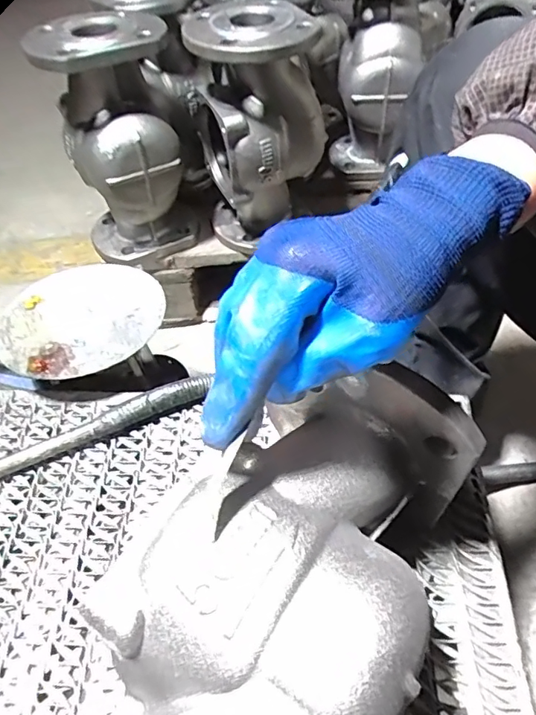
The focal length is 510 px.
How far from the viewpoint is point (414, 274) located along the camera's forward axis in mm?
222

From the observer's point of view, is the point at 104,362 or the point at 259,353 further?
the point at 104,362

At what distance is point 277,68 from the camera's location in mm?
585

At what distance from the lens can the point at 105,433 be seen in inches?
18.00

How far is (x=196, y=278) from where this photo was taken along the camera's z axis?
0.774m

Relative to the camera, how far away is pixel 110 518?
0.416m

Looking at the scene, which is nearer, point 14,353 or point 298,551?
point 298,551

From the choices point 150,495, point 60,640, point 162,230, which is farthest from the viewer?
point 162,230

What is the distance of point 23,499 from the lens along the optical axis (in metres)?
0.431

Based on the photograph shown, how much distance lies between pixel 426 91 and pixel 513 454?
1.539 feet

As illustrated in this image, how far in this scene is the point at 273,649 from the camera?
0.226 metres

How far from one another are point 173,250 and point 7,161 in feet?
1.848

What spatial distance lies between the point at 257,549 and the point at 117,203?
0.534 m

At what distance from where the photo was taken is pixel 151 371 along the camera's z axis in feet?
2.168

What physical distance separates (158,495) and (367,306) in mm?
284

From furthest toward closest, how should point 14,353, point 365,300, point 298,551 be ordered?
point 14,353, point 298,551, point 365,300

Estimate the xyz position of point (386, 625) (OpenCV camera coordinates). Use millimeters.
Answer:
(53, 119, 226)

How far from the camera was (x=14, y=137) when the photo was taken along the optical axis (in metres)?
1.024

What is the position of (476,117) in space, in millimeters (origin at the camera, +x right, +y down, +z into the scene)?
(112, -129, 274)

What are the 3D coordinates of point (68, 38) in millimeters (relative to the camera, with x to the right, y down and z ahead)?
(-202, -323, 514)

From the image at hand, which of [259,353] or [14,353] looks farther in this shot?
[14,353]

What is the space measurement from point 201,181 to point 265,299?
0.710 metres

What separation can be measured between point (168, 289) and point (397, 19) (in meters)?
0.496
